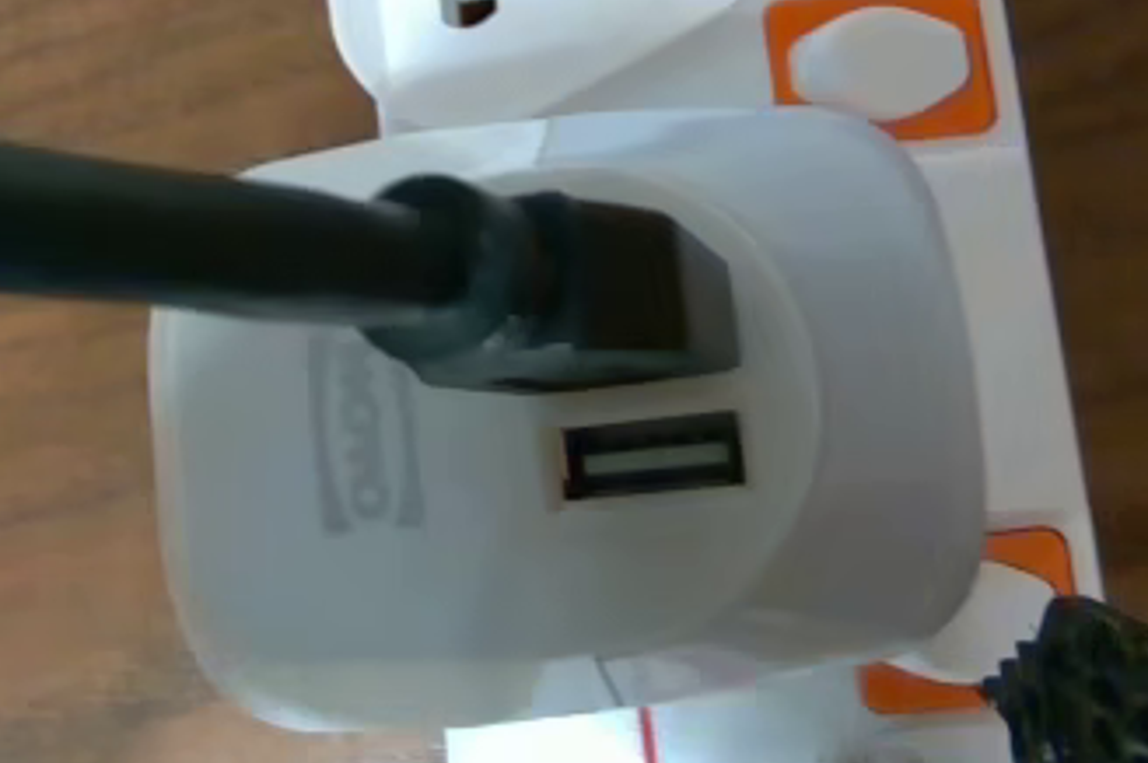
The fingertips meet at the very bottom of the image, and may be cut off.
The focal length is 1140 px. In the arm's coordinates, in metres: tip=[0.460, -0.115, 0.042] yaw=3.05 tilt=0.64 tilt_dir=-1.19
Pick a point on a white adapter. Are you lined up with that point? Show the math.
White adapter: at (463, 558)
Going straight down, the gripper lands at: (407, 740)
Gap right in the image ≈ 0.008 m
Gap up in the image ≈ 0.016 m
Image right, in the arm's axes = (cos(yaw), sin(yaw)) = (cos(3.05), sin(3.05)) = (-0.996, 0.091)
Image up, in the arm's axes = (-sin(yaw), cos(yaw)) = (-0.091, -0.996)
Move = gap right × image right + gap up × image up = 0.008 × (-0.996, 0.091) + 0.016 × (-0.091, -0.996) = (-0.009, -0.015) m
New position = tip + move = (0.460, -0.115) + (-0.009, -0.015) = (0.451, -0.130) m
Distance to move = √((-0.009)² + (-0.015)²) = 0.017 m
Lined up (within 0.02 m)? 0.017 < 0.02, so yes
